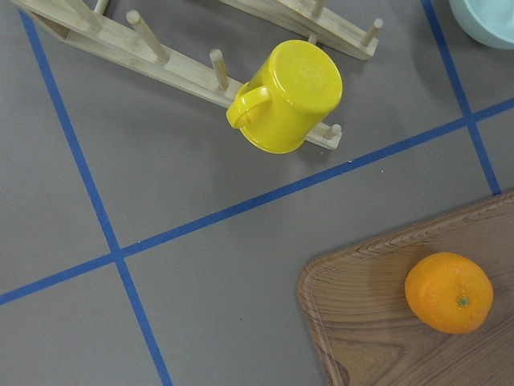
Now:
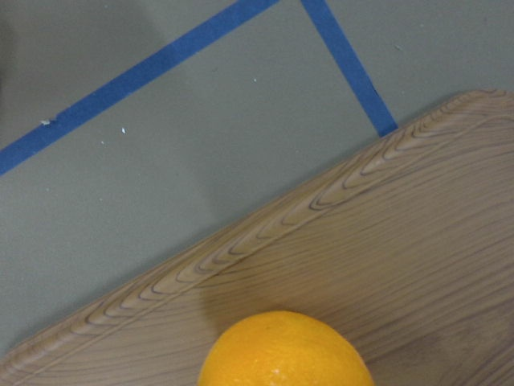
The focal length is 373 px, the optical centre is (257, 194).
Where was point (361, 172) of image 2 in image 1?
[487, 209]
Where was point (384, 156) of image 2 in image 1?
[497, 204]
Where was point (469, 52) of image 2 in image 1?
out of view
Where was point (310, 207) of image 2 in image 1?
[463, 219]
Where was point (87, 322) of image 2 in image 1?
[357, 251]
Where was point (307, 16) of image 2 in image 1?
[470, 137]
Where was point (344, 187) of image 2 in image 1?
[479, 214]
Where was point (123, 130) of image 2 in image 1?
[382, 171]
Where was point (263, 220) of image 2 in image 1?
[442, 221]
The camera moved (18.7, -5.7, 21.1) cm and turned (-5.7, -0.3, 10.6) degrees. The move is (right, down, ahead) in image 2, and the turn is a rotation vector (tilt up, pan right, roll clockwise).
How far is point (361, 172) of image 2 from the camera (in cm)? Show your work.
Match in image 1: (487, 209)
Lens distortion: small
With the camera's turn undone = (487, 209) rotated by (5.7, 0.3, -10.6) degrees = (487, 129)
Shift in x = 487 - 361 = 126 px
Pixels from centre = 487 - 257 = 230 px
Depth = (focal length * move right - pixels from centre * move ahead) / shift = (373 * 18.7 - 230 * 21.1) / 126 = (6975.1 - 4853) / 126 = 2122.1 / 126 = 16.8 cm
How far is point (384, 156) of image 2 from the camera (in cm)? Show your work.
Match in image 1: (497, 204)
Lens distortion: small
With the camera's turn undone = (497, 204) rotated by (5.7, 0.3, -10.6) degrees = (496, 122)
Shift in x = 496 - 384 = 112 px
Pixels from centre = 496 - 257 = 239 px
Depth = (focal length * move right - pixels from centre * move ahead) / shift = (373 * 18.7 - 239 * 21.1) / 112 = (6975.1 - 5042.9) / 112 = 1932.2 / 112 = 17.3 cm
